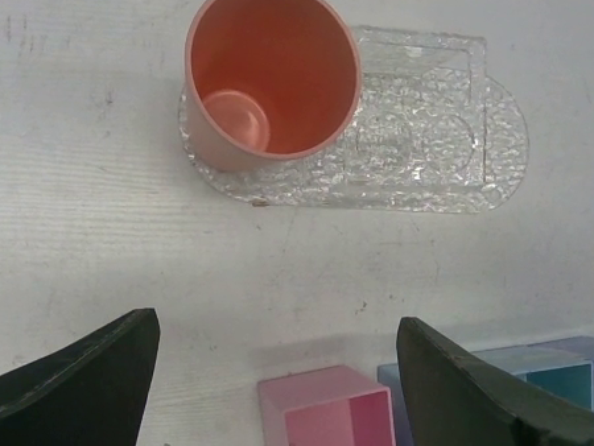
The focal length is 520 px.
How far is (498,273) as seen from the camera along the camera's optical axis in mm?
445

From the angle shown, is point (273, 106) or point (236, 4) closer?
point (236, 4)

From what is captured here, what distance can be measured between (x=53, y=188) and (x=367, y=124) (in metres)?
0.232

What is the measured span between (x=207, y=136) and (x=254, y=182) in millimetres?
108

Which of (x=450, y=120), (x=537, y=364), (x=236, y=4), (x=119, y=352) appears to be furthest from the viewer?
(x=450, y=120)

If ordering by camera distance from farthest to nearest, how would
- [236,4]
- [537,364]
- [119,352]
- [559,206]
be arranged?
[559,206] → [537,364] → [236,4] → [119,352]

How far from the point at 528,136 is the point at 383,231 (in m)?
0.163

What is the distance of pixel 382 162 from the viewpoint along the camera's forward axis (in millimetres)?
414

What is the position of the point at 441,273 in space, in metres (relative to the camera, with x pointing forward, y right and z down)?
(0.428, 0.119, 0.042)

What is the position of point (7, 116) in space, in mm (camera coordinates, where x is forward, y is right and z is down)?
(337, -187, -68)

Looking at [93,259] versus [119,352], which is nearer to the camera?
[119,352]

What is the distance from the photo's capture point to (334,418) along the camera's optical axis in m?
0.389

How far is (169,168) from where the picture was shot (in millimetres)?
366

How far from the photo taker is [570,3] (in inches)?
18.82

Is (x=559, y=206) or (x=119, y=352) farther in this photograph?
(x=559, y=206)

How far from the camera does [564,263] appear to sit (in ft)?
1.527

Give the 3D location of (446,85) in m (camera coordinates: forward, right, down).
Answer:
(0.436, 0.123, -0.112)

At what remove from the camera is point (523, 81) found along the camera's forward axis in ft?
1.507

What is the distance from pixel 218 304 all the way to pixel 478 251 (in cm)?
22.4

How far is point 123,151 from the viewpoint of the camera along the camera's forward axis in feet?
1.174

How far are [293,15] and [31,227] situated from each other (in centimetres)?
21.4

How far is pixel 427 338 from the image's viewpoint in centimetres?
11.8

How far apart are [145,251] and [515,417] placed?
0.316m
